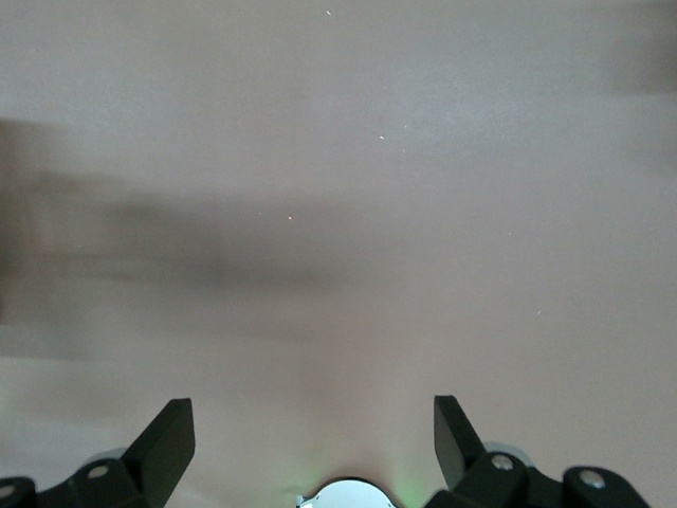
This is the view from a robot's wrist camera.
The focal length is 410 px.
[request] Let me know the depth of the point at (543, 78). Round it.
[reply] 0.52 metres
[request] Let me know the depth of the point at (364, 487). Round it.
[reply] 0.69 metres
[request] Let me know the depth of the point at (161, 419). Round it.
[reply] 0.13 metres
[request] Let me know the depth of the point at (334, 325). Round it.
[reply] 0.63 metres
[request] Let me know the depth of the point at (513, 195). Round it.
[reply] 0.56 metres
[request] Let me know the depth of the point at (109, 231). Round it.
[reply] 0.63 metres
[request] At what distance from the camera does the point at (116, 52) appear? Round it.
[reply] 0.56 metres
